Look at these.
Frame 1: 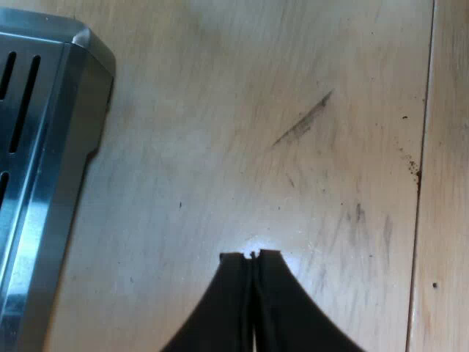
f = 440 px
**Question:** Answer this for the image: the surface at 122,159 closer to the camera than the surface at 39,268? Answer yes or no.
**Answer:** No.

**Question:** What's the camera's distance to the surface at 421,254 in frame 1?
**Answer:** Approx. 32.8 centimeters.

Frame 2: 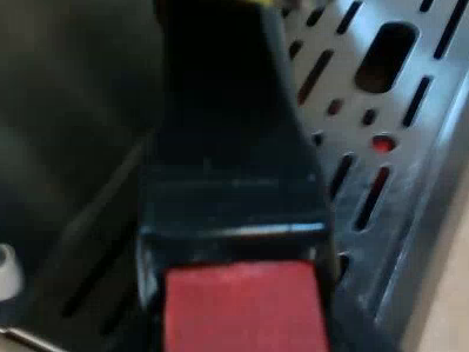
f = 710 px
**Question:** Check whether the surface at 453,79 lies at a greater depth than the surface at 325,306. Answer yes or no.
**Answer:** Yes.

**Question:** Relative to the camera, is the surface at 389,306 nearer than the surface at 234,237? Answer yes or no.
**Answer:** No.

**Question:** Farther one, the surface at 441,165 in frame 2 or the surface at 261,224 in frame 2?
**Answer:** The surface at 441,165 in frame 2.

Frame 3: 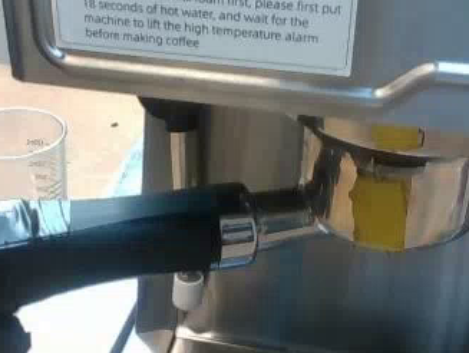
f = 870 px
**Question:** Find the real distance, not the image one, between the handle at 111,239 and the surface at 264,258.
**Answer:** Approx. 12.4 centimeters.

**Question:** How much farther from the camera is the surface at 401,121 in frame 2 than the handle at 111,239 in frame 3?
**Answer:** 6.0 centimeters.

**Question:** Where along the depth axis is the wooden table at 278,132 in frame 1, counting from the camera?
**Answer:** Approx. 34.4 centimeters.

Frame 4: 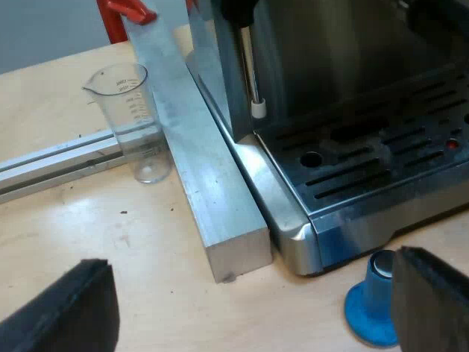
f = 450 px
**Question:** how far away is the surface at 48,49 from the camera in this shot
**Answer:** Approx. 116.7 centimeters.

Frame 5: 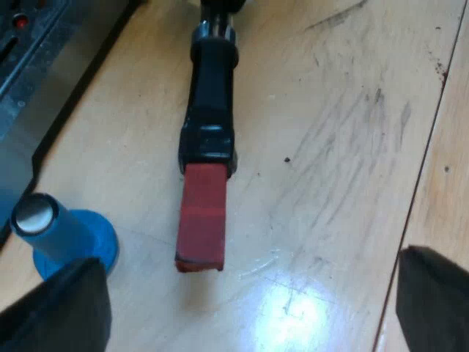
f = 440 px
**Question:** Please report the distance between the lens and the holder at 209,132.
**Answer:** Approx. 22.2 centimeters.

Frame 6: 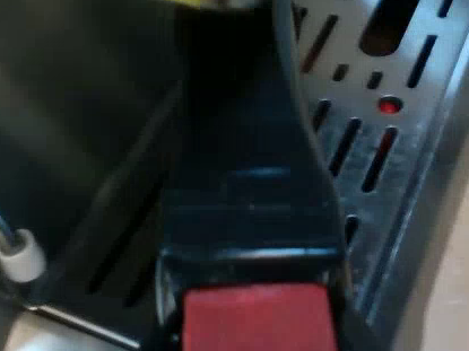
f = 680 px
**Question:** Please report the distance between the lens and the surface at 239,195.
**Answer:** Approx. 9.7 centimeters.

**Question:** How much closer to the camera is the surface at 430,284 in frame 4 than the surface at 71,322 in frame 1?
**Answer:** 20.8 centimeters.

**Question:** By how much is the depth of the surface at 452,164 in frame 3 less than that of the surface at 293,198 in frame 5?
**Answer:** 6.7 centimeters.

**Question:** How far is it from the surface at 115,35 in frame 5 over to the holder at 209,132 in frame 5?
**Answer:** Approx. 18.2 centimeters.

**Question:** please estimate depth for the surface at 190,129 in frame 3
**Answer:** Approx. 32.9 centimeters.

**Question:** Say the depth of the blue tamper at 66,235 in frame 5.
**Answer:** Approx. 23.7 centimeters.

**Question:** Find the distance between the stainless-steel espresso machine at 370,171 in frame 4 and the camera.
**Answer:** Approx. 36.3 centimeters.

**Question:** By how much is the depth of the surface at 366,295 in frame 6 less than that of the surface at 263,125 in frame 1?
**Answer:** 10.5 centimeters.

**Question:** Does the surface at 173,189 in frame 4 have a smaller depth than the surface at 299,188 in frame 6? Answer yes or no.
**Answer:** No.

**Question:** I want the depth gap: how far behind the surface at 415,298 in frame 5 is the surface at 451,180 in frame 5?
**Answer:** Approx. 20.0 centimeters.

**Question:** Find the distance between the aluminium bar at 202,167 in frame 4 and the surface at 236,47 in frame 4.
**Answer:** Approx. 10.8 centimeters.

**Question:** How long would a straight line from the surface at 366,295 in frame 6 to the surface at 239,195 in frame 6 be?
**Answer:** Approx. 15.5 centimeters.

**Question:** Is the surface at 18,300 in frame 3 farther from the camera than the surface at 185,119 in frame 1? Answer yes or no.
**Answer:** No.

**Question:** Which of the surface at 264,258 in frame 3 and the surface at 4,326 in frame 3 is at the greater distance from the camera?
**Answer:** The surface at 264,258 in frame 3.

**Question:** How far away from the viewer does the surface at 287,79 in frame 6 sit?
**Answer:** Approx. 11.6 centimeters.

